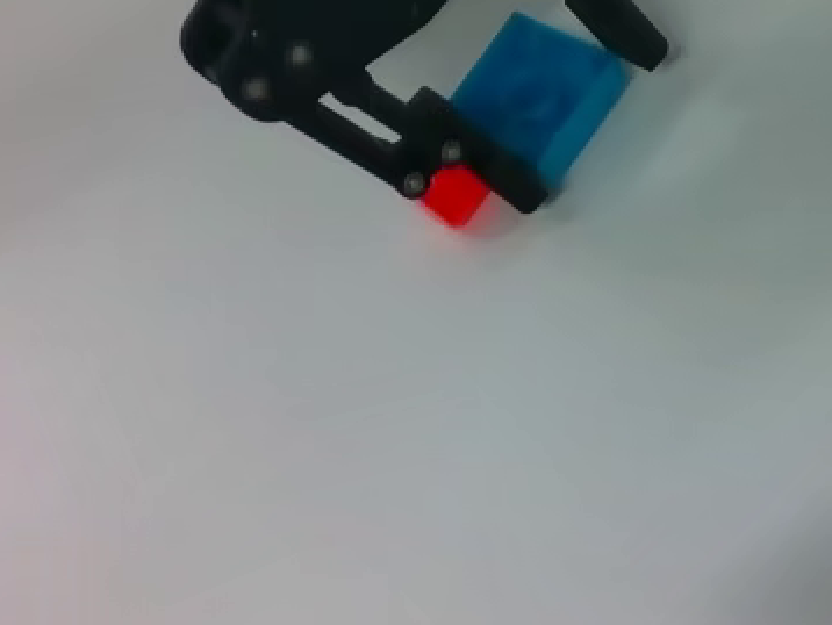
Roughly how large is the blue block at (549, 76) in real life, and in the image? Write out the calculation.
Actual size ≈ 3.0 cm
Edge pixels: (504, 144), (575, 39)
Size in pixels = √((575 - 504)² + (144 - 39)²) = 127 px
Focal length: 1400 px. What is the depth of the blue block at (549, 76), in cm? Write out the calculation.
Distance from the camera = focal length × actual size / size in pixels = 1400 × 3.0 / 127 = 33.1 cm
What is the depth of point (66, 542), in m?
0.320
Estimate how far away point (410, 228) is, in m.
0.328
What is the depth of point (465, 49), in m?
0.347
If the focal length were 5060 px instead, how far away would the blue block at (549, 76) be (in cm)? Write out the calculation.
Distance from the camera = focal length × actual size / size in pixels = 5060 × 3.0 / 127 = 119.5 cm
